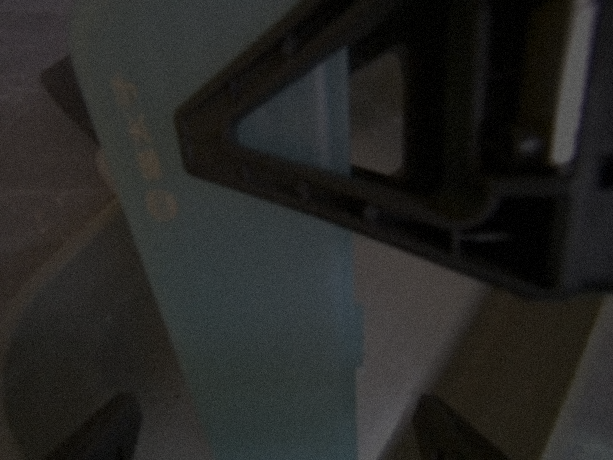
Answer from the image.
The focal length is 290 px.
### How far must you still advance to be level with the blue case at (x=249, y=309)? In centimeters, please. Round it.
about 2 centimetres

